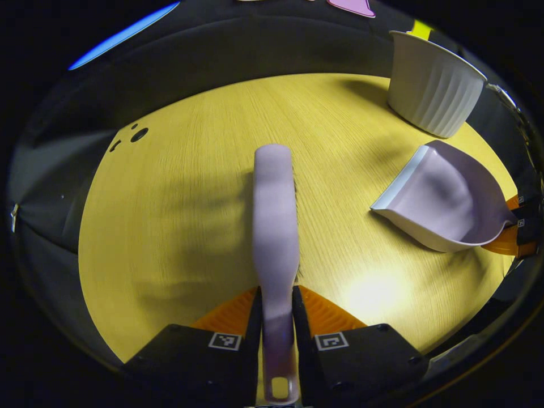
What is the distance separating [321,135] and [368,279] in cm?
21.1

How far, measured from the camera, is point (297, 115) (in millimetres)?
254

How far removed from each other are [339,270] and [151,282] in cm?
21.3

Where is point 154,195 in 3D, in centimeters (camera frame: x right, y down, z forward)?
(-16.1, -1.4, 21.1)

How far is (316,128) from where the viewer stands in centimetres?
23.6

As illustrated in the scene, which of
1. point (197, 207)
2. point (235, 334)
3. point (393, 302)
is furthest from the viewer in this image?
point (197, 207)

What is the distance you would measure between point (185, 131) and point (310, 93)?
0.807 ft

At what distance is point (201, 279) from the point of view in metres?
0.160

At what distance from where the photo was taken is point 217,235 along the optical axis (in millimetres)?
179

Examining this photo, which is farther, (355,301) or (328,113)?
(328,113)

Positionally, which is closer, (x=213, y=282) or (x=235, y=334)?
(x=235, y=334)

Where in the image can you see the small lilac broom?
(273, 226)

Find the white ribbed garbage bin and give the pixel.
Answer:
(434, 90)

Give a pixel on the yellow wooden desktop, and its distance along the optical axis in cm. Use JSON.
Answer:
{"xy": [187, 226], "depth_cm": 18.6}

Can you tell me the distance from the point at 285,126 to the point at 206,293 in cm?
25.9

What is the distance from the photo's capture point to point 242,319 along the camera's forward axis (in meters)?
0.080

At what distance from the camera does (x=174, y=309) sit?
0.146m

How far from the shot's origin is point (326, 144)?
22.0 centimetres

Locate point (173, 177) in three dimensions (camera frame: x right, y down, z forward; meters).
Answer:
(-0.135, -0.042, 0.220)

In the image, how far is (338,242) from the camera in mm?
165
